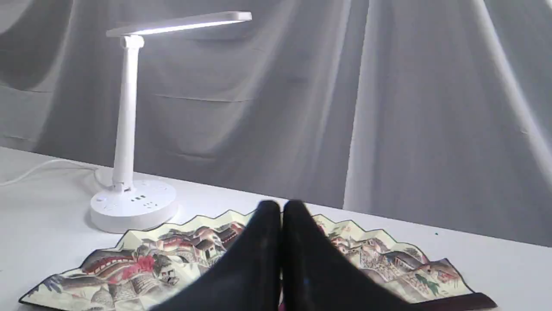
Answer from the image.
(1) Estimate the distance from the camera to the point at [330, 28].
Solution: 53.8 inches
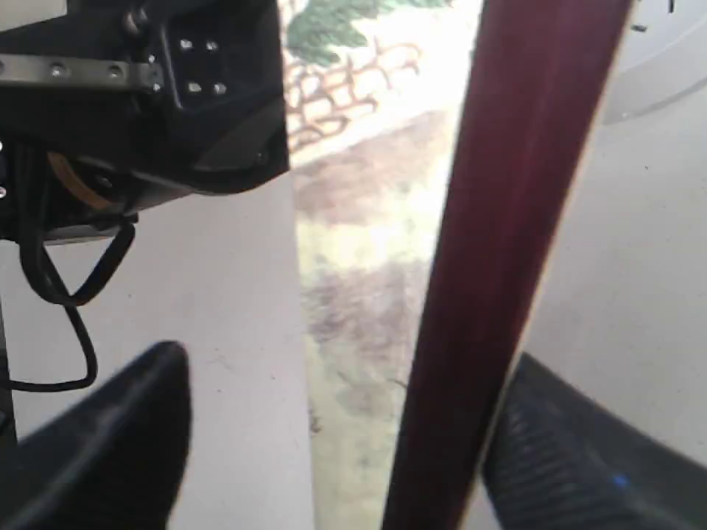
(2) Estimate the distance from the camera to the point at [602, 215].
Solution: 11.2 inches
